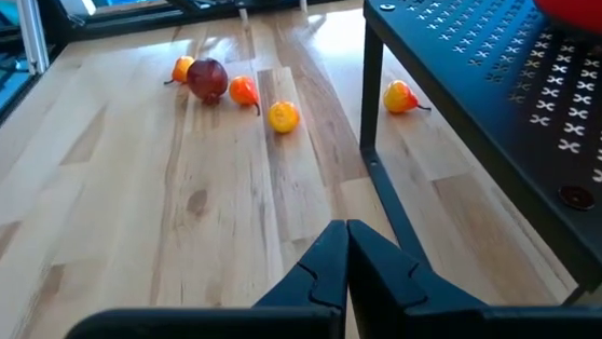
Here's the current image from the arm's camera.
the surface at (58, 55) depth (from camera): 58.8 centimeters
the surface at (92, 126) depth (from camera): 41.6 centimeters
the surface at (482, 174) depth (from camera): 29.1 centimeters
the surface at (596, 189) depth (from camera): 10.2 centimeters
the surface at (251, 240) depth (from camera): 27.2 centimeters
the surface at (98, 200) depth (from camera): 32.5 centimeters
